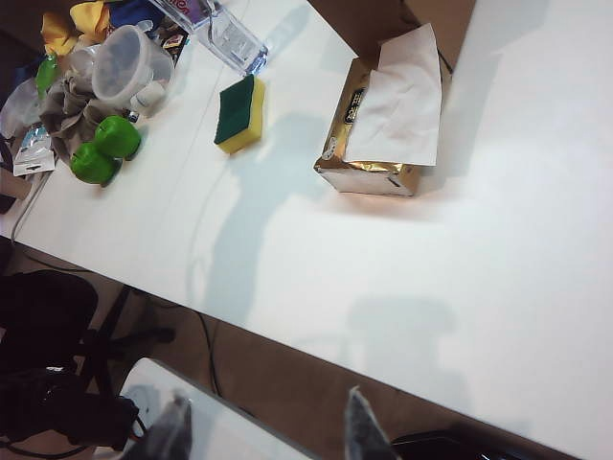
To grasp the box at (365,23), the jaws have to slide right.
Moving straight along its axis, the tool tip reaches the level of the box at (365,23) after 16 inches.
The vertical component of the box at (365,23)'s offset from the gripper axis, in the wrist image, is 1 inch up.
